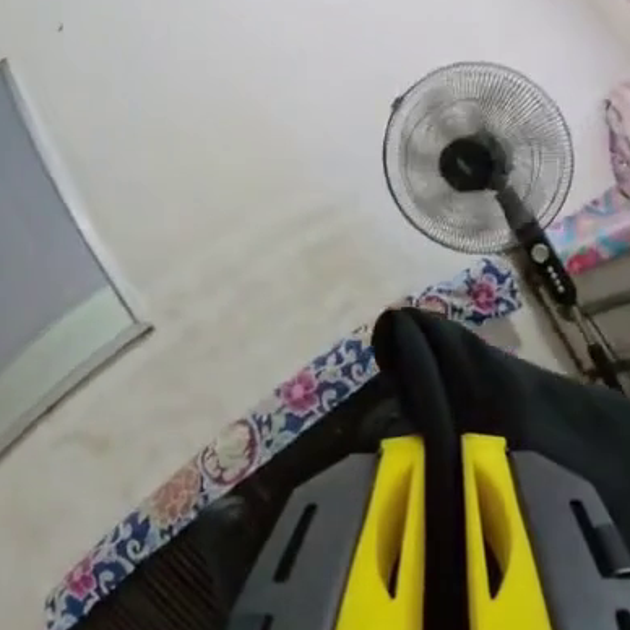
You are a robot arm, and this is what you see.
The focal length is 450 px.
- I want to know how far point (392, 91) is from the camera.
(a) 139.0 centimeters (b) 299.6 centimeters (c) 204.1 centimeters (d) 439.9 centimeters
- (c)
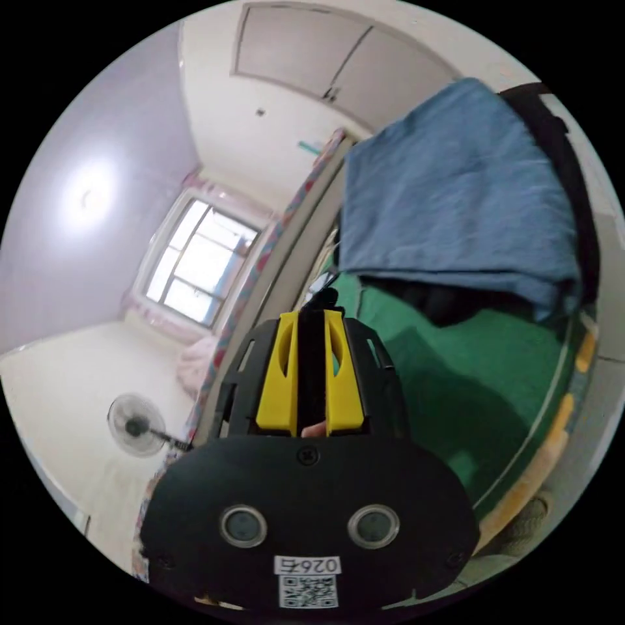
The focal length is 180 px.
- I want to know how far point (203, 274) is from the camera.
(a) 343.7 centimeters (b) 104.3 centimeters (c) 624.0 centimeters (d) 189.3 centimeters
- (a)
